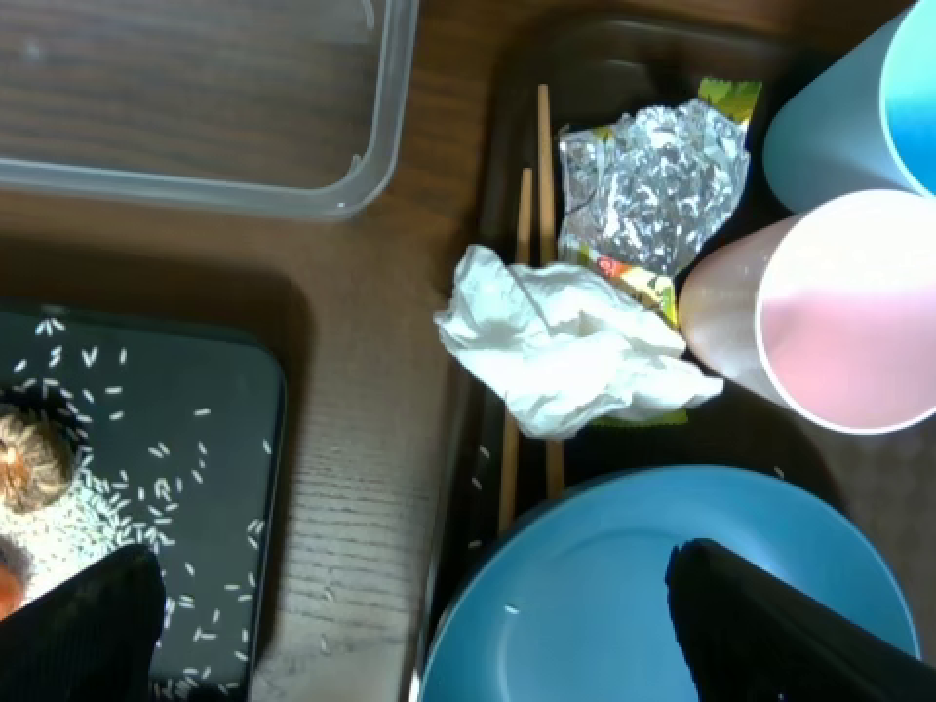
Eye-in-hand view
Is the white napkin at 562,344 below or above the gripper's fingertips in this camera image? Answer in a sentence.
In the camera image, the white napkin at 562,344 is above the gripper's fingertips.
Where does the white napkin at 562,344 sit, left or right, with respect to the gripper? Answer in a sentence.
I'm going with right.
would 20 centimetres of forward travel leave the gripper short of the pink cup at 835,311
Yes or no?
no
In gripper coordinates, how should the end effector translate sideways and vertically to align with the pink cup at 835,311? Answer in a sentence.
The alignment correction needed for the pink cup at 835,311 in the gripper's frame is 16.2 centimetres to the right and 2.1 centimetres down.
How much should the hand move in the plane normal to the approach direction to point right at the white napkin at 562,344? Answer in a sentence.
The in-plane displacement from the gripper axis to the white napkin at 562,344 amounts to 5.6 centimetres to the right and 3.3 centimetres down.
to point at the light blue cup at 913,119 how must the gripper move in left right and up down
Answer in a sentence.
Adjust 19.8 centimetres to the right and 4.5 centimetres up.
